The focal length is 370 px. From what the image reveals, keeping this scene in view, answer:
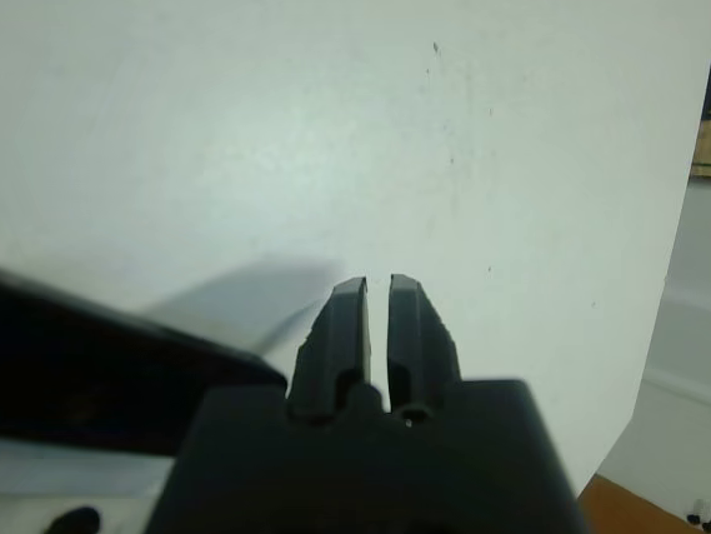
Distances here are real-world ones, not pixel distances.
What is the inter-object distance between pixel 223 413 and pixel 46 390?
47mm

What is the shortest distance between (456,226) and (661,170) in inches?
11.47

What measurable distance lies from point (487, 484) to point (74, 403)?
8.7cm

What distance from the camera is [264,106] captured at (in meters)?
0.101

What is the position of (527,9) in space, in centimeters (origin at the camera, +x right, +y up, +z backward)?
(7.1, 10.6, -15.8)

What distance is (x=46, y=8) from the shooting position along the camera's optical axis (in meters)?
0.072

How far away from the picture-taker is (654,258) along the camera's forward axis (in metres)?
0.388

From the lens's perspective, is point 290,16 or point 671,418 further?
point 671,418

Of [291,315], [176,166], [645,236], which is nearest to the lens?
[176,166]

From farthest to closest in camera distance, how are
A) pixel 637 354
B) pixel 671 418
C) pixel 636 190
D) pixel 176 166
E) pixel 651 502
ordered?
1. pixel 671 418
2. pixel 651 502
3. pixel 637 354
4. pixel 636 190
5. pixel 176 166

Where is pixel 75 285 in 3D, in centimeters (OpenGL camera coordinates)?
(-6.1, -0.4, -8.4)

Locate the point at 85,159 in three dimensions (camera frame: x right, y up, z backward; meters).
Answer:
(-0.055, 0.022, -0.081)

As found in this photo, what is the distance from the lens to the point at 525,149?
0.595ft

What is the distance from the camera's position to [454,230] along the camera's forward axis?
0.529 ft

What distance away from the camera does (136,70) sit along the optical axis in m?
0.083

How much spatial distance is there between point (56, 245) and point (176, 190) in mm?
27

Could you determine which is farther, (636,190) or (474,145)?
(636,190)

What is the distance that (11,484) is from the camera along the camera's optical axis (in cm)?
8.4

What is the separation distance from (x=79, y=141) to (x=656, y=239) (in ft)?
1.550

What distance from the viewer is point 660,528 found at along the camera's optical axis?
4.732 feet

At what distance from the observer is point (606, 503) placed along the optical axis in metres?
1.617

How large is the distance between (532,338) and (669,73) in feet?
0.770

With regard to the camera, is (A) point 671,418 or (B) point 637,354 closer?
(B) point 637,354
